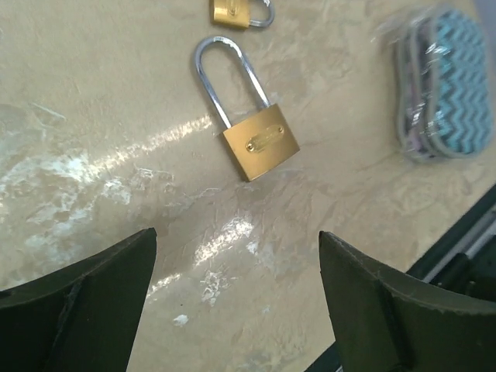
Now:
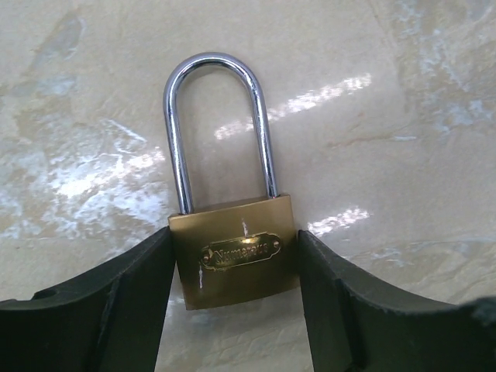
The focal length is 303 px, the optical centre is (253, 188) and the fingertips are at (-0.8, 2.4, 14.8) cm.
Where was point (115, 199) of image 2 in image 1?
[41, 163]
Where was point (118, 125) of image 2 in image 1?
[40, 106]
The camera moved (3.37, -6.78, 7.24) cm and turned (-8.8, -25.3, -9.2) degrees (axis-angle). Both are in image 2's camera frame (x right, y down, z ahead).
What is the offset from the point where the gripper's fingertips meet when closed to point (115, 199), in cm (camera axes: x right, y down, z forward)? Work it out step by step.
In image 1: (41, 163)
Lens distortion: small
Without the rotation = (41, 163) rotated by (8.8, 25.3, 9.2) degrees = (207, 104)
Disparity in y = 104 − 199 = -95 px
Pixels from centre = 104 − 188 = -84 px
Depth = (focal length × move down − pixels from centre × move ahead) / disparity = (303 × (-6.78) − (-84) × 7.24) / (-95) = (-2054.34 − (-608.16)) / (-95) = -1446.18 / (-95) = 15.2 cm
Right of the camera = (x − centre x) × depth / focal length = (115 − 253) × 15.2 / 303 = -6.9 cm
Down from the camera = (y − centre y) × depth / focal length = (199 − 188) × 15.2 / 303 = 0.6 cm
Offset = (right, down, depth) − fingertips = (-6.9, 0.6, 15.2) − (-0.8, 2.4, 14.8) = (-6.1, -1.8, 0.4) cm
Is that point where the fingertips would close? no
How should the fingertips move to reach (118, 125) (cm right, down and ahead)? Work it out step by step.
In image 1: (40, 106)
Lens distortion: small
Without the rotation = (40, 106) rotated by (8.8, 25.3, 9.2) degrees = (211, 52)
Disparity in x = 211 − 118 = 93 px
Pixels from centre = 211 − 253 = -42 px
Depth = (focal length × move right − pixels from centre × move ahead) / disparity = (303 × 3.37 − (-42) × 7.24) / 93 = (1021.11 − (-304.08)) / 93 = 1325.19 / 93 = 14.2 cm
Right of the camera = (x − centre x) × depth / focal length = (118 − 253) × 14.2 / 303 = -6.3 cm
Down from the camera = (y − centre y) × depth / focal length = (125 − 188) × 14.2 / 303 = -3.0 cm
Offset = (right, down, depth) − fingertips = (-6.3, -3.0, 14.2) − (-0.8, 2.4, 14.8) = (-5.5, -5.4, -0.6) cm
Is that point where the fingertips would close? no
